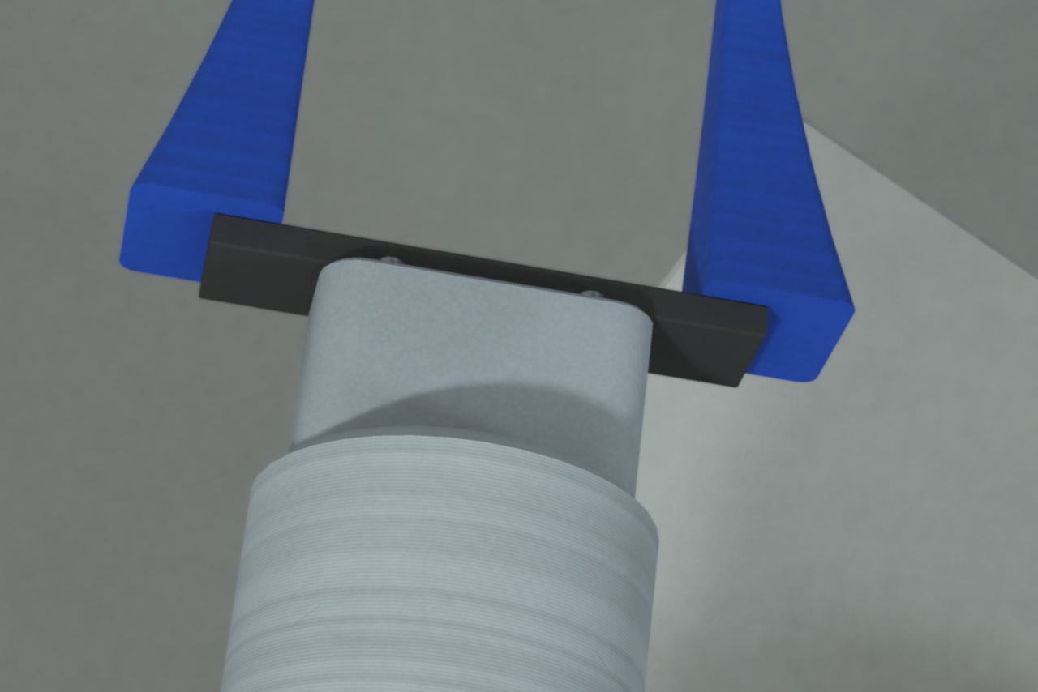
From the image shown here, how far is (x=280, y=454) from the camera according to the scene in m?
1.927

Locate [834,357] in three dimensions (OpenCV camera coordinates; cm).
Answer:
(8.6, 0.3, 103.6)

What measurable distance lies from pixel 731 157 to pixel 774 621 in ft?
1.256

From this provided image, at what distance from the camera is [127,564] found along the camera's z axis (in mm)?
1915

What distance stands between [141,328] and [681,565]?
0.959 metres

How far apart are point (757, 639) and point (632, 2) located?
1.004 meters

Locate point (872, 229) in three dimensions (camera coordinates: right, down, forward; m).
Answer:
(0.097, -0.032, 1.045)

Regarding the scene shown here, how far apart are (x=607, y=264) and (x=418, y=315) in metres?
1.326

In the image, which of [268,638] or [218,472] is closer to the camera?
[268,638]

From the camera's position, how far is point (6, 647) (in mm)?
1906

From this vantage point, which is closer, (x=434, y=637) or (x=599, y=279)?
(x=434, y=637)

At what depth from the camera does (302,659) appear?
0.586 meters

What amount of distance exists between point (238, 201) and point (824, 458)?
16.75 inches

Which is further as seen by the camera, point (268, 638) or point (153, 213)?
point (153, 213)

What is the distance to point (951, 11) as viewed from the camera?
1.976 meters

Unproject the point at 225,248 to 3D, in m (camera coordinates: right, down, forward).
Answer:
(-0.048, -0.016, 0.629)

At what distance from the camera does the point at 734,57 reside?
66.2 centimetres

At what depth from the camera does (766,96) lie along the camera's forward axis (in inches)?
25.94

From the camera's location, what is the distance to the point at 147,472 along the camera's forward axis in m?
1.928

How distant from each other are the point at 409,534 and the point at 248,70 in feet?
0.317

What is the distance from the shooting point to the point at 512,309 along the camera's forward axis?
62.6 centimetres

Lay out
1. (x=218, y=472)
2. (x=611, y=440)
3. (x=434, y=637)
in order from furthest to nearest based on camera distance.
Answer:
(x=218, y=472), (x=611, y=440), (x=434, y=637)

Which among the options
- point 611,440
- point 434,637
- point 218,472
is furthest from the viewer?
point 218,472
